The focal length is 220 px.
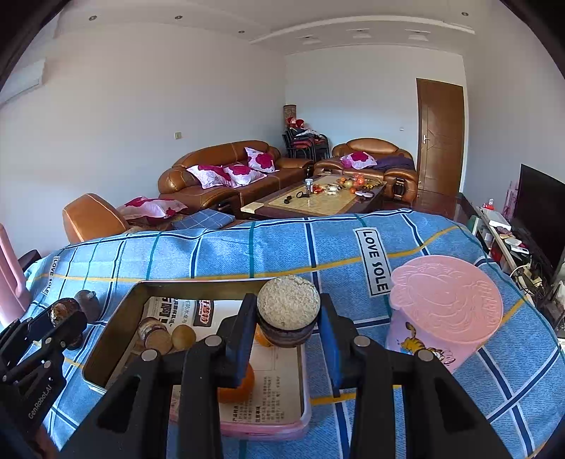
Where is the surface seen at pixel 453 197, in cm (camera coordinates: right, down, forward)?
(306.8, -82.2, 299.8)

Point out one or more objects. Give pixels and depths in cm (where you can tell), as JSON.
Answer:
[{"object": "blue checked cotton tablecloth", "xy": [247, 254], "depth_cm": 27.5}, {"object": "pink metal tin", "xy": [106, 339]}]

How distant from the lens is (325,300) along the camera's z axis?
10.5 centimetres

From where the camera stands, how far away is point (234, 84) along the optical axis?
2.65 meters

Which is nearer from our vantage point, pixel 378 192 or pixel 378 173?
pixel 378 192

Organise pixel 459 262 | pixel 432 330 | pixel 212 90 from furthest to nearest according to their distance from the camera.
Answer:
pixel 212 90 → pixel 459 262 → pixel 432 330

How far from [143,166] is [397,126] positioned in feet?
12.72

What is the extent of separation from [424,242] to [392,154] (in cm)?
337.6

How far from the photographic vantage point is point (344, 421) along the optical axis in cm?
12.2

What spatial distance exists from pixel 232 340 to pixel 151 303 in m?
0.22

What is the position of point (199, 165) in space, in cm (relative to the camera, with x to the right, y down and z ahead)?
(-92.2, -84.1, 211.5)

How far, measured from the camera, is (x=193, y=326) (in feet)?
0.71

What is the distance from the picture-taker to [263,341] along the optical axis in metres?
0.19

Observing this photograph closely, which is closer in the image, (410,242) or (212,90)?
(410,242)

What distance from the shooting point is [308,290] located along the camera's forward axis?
0.11m

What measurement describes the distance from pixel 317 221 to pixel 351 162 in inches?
118.43

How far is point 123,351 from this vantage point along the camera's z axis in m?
0.17

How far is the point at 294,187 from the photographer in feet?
6.11
